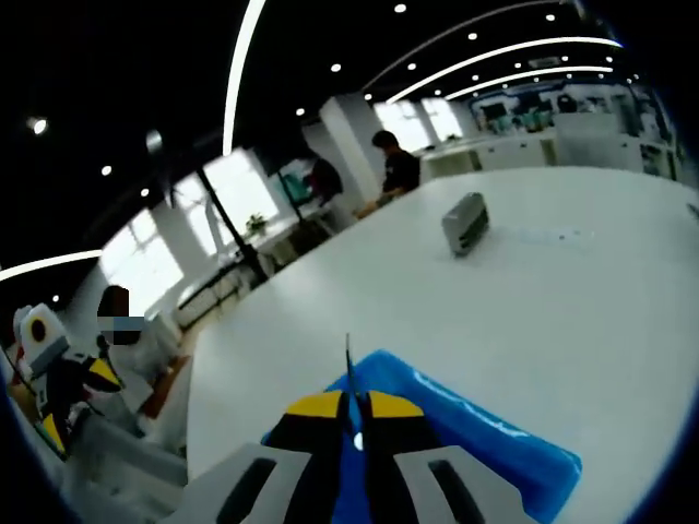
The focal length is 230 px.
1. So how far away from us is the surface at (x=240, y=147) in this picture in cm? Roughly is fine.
341 centimetres
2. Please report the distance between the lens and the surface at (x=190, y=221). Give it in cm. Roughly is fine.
322 centimetres
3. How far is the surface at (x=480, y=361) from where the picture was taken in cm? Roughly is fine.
17 centimetres
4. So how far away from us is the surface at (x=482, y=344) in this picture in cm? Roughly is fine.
19 centimetres
